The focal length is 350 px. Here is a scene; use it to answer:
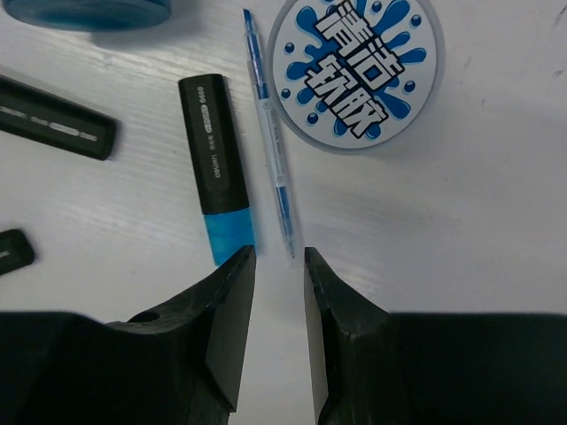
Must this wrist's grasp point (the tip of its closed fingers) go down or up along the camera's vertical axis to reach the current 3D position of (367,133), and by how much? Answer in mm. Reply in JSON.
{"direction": "up", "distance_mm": 47}

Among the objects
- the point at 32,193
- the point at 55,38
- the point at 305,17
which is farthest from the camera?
the point at 32,193

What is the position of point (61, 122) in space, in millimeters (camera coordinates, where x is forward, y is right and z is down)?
(180, -121, -46)

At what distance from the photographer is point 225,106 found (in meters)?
0.183

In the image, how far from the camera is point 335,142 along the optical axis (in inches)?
5.09

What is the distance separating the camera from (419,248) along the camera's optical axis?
0.217 m

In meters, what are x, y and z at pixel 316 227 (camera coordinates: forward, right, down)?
(0.212, 0.015, 0.011)

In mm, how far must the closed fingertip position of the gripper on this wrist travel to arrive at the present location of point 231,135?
75

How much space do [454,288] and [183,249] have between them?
17.5 cm

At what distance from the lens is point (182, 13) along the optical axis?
0.584 feet

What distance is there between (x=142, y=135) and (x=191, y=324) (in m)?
0.158

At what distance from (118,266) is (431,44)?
0.683 ft

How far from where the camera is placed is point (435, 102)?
0.192 m

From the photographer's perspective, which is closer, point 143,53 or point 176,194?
point 143,53

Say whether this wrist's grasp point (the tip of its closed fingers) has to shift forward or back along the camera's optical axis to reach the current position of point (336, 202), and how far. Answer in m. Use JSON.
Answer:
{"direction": "forward", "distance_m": 0.059}

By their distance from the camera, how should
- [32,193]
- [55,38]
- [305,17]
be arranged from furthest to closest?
[32,193], [55,38], [305,17]

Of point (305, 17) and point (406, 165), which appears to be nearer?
point (305, 17)

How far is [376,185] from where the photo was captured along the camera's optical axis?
0.205 m

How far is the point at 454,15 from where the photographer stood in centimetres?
18.0

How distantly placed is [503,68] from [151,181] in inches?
8.18

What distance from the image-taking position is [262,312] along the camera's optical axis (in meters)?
0.229

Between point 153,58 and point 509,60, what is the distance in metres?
0.192

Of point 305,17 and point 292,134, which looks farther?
point 292,134

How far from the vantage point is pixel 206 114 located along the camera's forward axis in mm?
181

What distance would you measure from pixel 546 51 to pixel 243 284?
7.94 inches

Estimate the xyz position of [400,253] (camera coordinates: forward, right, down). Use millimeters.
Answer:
(218, 68, 27)

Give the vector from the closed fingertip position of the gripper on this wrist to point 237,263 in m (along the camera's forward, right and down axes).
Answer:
(-0.031, -0.012, -0.001)
